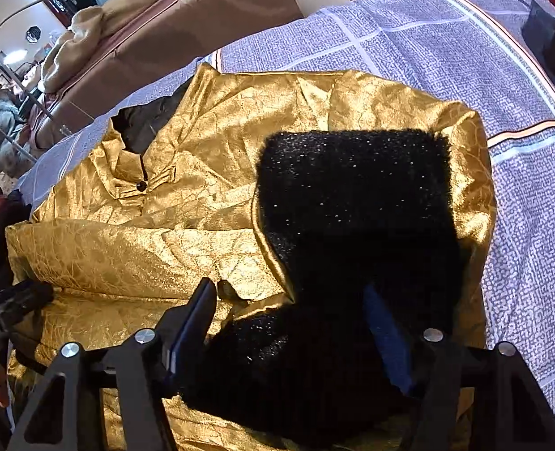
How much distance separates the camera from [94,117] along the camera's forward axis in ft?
2.878

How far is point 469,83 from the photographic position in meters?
0.157

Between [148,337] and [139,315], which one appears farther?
[139,315]

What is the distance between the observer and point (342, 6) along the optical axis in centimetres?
23.7

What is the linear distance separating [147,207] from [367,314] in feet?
0.636

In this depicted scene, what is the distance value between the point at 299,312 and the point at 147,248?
0.096 m

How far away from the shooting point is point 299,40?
0.786 ft

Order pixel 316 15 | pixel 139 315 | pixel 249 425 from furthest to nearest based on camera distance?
pixel 316 15 > pixel 139 315 > pixel 249 425

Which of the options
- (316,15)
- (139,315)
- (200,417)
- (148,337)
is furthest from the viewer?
(316,15)

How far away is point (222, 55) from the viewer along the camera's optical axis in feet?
0.919

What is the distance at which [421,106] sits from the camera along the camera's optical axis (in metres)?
0.142

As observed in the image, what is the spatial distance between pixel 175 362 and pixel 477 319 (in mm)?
128

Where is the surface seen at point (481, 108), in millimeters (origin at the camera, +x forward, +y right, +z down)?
(147, 150, -84)

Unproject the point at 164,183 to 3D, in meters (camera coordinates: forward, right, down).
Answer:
(0.216, -0.096, -0.034)

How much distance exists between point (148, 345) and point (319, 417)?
2.80 inches

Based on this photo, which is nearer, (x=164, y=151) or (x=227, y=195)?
(x=227, y=195)

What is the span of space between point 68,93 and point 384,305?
123.0 cm

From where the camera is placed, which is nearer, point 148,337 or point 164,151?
point 148,337

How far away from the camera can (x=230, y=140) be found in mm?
196

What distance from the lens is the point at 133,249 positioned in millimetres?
153

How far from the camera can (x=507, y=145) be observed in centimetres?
13.2

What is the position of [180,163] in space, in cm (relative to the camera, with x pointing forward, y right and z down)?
(21.0, -7.9, -5.0)

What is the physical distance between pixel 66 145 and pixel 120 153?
11.66 inches
